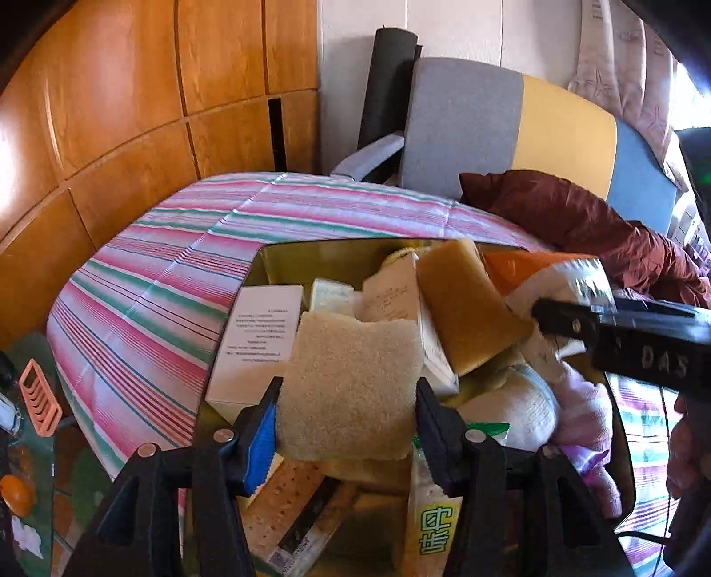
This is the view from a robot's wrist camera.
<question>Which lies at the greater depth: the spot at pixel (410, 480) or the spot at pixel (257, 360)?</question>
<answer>spot at pixel (257, 360)</answer>
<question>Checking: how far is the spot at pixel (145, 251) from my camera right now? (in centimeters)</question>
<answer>32.2</answer>
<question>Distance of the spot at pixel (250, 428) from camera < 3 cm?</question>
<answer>no</answer>
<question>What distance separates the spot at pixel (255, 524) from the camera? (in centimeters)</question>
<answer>10.9</answer>
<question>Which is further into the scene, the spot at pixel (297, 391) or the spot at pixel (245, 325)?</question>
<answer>spot at pixel (245, 325)</answer>
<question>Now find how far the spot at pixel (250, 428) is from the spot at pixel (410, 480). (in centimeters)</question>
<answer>7.8</answer>
